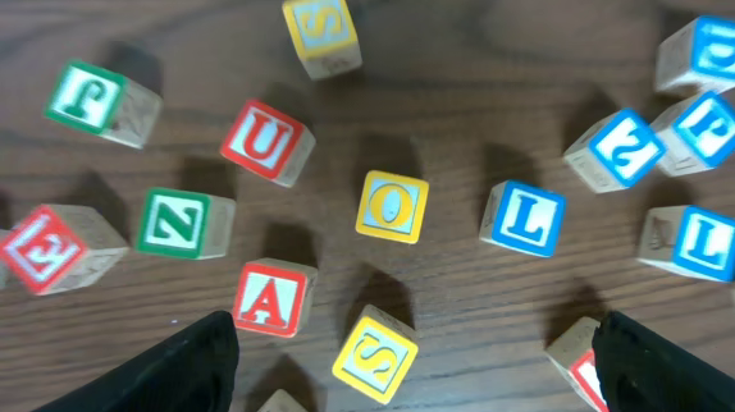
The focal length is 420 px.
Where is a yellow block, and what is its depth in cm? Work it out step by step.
Position in the image: (393, 195)
Opposite edges: (385, 239), (399, 175)
Span in the image = √((399 - 385)² + (239 - 175)²) = 66 px
Actual span ≈ 3.0 cm
Distance from the camera = focal length × actual span / span in the image = 420 × 3.0 / 66 = 19.1 cm
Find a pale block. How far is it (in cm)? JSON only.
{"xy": [707, 53], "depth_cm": 20.8}
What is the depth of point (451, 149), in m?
0.23
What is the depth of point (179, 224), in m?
0.19
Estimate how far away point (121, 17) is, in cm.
22.7
